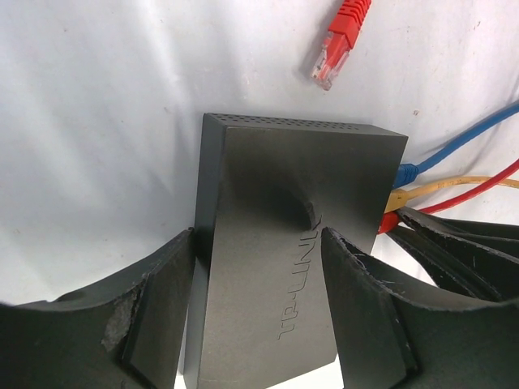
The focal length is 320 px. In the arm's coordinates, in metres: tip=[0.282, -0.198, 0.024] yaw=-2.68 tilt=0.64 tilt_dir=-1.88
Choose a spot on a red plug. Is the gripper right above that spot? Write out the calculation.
Red plug: pixel (345, 27)
Where the gripper would land: (258, 234)
Error right in the image ~ 0.046 m
Error up in the image ~ 0.088 m
Image right, in the arm's axes = (cos(yaw), sin(yaw)) = (cos(-2.68), sin(-2.68)) = (-0.895, -0.445)
Image up, in the arm's axes = (-sin(yaw), cos(yaw)) = (0.445, -0.895)
Move = error right * image right + error up * image up = 0.046 * (-0.895, -0.445) + 0.088 * (0.445, -0.895) = (-0.002, -0.099) m
Goal = tip + move = (0.282, -0.198) + (-0.002, -0.099) = (0.280, -0.297) m
Length of the move = sqrt((-0.002)**2 + (-0.099)**2) = 0.099 m
Lined up (within 0.02 m)? 0.099 >= 0.02, so no
